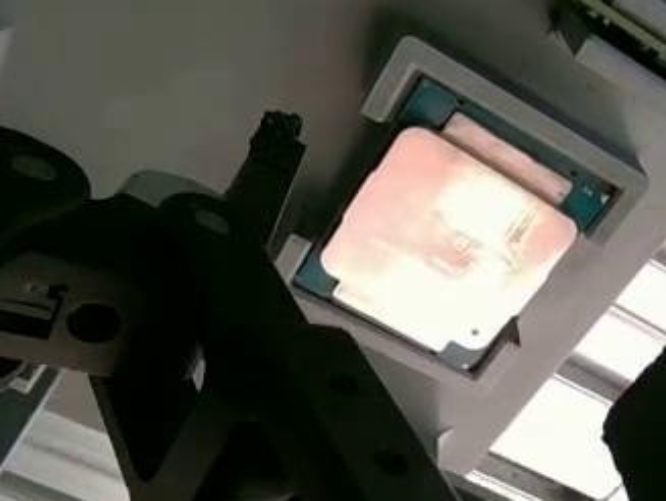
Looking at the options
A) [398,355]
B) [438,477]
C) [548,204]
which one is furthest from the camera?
[398,355]

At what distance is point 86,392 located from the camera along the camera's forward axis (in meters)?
0.21

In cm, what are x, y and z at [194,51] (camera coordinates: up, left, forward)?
(3.9, 2.7, 16.9)

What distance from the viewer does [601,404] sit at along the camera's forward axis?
0.684ft

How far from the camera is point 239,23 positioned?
16.5cm

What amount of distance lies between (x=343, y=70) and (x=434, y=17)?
0.02 m

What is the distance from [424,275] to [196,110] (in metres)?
0.06

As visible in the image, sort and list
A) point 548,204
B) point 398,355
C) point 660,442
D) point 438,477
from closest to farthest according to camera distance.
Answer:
point 438,477, point 660,442, point 548,204, point 398,355

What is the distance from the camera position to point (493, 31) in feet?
0.52

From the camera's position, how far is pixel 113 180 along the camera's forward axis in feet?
0.60

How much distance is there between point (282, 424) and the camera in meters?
0.09

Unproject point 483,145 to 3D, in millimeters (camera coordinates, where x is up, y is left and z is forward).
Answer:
(20, -30, 158)

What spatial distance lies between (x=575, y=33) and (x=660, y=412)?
0.224 ft

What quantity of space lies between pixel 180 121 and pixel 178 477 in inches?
3.73

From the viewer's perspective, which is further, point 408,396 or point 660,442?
point 408,396

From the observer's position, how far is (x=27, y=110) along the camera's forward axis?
179mm

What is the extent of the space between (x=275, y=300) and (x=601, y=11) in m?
0.07

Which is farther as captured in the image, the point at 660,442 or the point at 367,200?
the point at 367,200

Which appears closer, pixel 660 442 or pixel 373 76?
pixel 660 442

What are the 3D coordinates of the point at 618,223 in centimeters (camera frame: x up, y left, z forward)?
(0.6, -5.8, 16.1)

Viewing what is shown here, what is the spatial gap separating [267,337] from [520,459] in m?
0.15

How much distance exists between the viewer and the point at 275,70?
169 mm

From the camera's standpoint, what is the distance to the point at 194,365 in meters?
0.11
